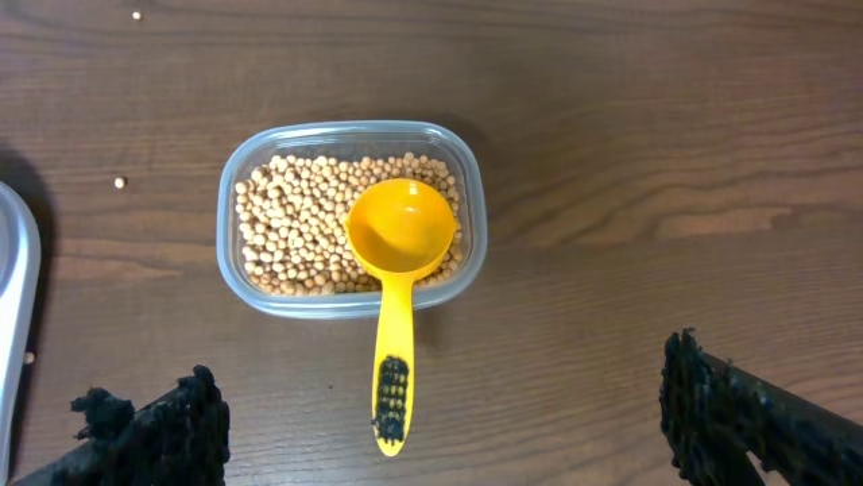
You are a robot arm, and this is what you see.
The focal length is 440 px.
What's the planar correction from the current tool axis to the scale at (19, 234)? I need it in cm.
left 28.1 cm, then down 4.8 cm

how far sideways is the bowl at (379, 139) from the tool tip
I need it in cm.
left 3.2 cm

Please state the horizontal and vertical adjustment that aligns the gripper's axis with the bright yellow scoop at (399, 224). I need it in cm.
left 1.8 cm, then down 3.5 cm

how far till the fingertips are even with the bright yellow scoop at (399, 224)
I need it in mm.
184 mm

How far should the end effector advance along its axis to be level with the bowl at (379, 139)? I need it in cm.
21.3 cm

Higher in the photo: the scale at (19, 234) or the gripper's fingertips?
the scale at (19, 234)

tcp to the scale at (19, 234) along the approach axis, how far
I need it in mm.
198 mm

